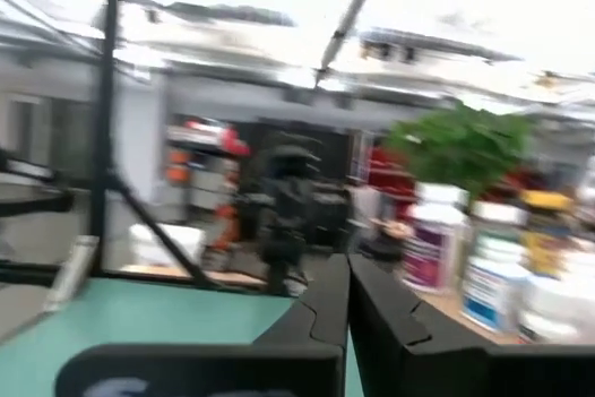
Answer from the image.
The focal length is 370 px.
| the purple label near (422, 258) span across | 4 centimeters |
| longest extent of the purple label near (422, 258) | 7 centimeters |
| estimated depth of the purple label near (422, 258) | 44 centimeters |
